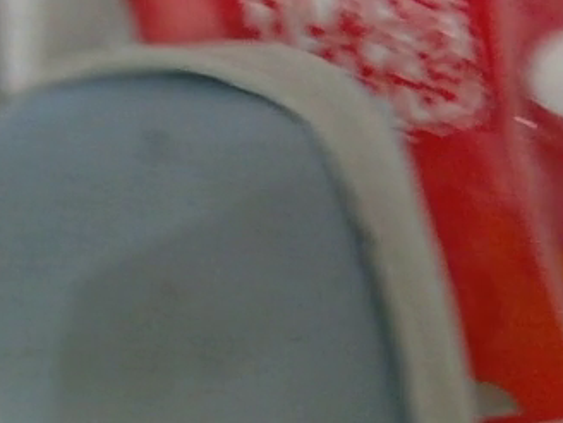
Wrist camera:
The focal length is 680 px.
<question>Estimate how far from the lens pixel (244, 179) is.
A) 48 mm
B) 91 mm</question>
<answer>B</answer>
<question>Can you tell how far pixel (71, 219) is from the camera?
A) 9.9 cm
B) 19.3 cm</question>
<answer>A</answer>
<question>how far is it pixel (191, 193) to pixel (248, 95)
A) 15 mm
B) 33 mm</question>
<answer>A</answer>
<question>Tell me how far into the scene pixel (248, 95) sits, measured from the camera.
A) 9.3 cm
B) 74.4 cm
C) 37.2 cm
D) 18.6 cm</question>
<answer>A</answer>
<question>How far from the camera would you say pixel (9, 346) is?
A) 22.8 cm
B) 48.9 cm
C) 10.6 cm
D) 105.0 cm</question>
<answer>C</answer>
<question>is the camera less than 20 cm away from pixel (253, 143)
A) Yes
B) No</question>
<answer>A</answer>
